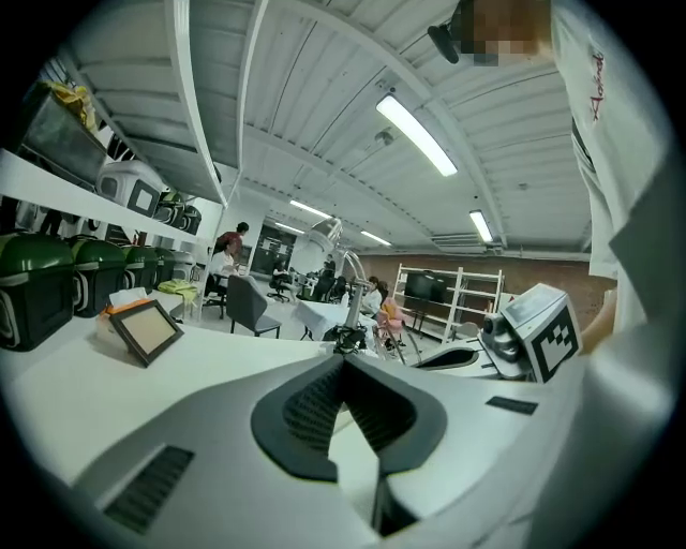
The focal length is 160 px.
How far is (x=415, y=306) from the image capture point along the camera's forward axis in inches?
169.89

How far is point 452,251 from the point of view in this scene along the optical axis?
401.4cm

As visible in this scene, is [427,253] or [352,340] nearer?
[352,340]

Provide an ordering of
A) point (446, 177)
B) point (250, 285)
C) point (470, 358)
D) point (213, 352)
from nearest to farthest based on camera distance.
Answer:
point (470, 358) → point (213, 352) → point (250, 285) → point (446, 177)

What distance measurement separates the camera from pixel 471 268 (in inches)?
142.58

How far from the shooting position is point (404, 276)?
4704 millimetres

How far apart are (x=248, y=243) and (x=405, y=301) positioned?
4.910 metres

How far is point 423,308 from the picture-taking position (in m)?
4.144

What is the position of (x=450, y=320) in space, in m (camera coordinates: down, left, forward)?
(1.199, -2.667, 3.444)

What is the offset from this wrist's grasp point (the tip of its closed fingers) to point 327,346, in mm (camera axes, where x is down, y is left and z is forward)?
(173, 51, 346)

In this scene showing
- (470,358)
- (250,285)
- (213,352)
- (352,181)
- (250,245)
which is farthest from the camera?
(250,245)

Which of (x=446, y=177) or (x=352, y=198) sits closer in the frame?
(x=446, y=177)

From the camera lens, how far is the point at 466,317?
3439mm

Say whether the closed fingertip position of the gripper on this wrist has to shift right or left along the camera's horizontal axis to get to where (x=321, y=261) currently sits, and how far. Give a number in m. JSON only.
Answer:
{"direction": "left", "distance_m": 0.046}

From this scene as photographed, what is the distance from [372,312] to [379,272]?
123.51 inches

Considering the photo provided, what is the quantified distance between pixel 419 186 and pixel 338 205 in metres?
2.121

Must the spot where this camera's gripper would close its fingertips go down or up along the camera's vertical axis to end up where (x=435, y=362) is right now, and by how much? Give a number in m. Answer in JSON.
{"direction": "down", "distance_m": 0.061}

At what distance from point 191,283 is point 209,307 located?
149.7 cm

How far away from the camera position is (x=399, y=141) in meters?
1.705

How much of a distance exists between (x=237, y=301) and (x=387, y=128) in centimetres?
222.7

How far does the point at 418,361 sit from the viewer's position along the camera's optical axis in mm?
170

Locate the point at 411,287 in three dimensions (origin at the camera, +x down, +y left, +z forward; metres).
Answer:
(0.482, -2.001, 4.453)

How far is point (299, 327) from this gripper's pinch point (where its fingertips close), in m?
2.851

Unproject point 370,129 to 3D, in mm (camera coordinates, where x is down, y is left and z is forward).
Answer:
(-1792, -359, 1636)

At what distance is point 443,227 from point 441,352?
14.400 feet

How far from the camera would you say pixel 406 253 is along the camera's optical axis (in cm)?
491.4
